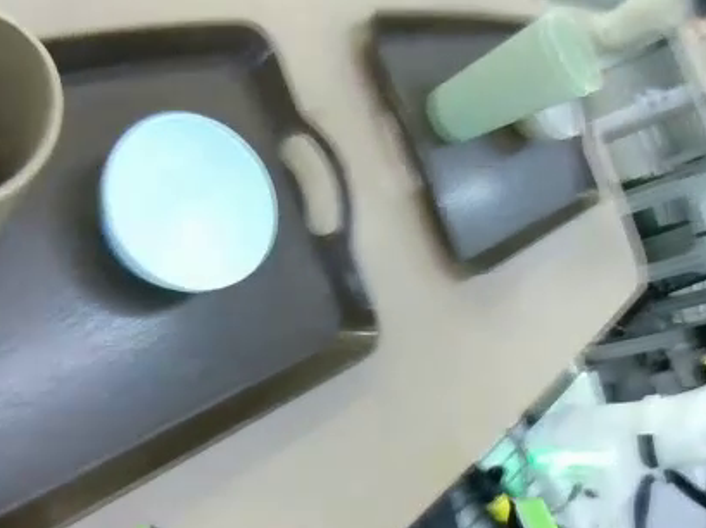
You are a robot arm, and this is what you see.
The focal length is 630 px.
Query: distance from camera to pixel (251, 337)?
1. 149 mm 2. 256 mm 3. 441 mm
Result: 3.
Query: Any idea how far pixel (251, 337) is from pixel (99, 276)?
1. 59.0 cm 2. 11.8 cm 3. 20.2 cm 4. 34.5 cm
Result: 2.
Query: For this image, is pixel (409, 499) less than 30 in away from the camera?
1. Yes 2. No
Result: 1.
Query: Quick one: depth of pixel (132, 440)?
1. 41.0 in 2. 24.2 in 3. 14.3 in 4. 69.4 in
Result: 3.
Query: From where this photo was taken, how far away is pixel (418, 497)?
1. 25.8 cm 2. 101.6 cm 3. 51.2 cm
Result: 3.
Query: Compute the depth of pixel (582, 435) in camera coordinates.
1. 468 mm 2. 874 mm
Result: 2.
